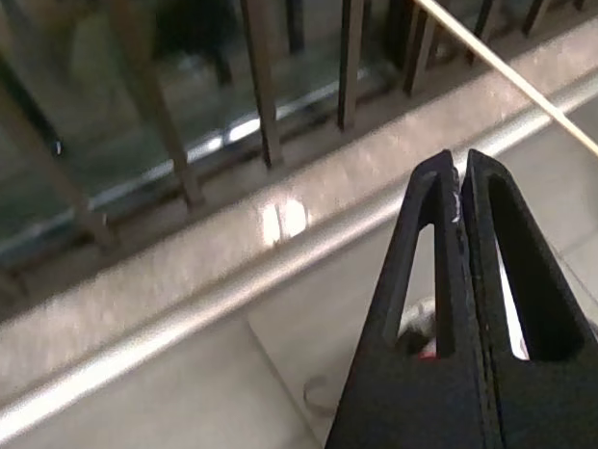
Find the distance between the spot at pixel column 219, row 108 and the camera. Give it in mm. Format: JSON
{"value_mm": 856}
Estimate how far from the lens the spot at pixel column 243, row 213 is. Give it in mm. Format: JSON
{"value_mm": 964}
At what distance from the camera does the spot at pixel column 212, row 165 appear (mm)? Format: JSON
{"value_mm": 938}
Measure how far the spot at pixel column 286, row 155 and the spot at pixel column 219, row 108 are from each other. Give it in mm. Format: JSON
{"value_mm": 135}
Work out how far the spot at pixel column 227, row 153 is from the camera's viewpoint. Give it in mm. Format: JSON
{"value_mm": 942}
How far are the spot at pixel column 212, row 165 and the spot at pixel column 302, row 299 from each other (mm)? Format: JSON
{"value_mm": 347}
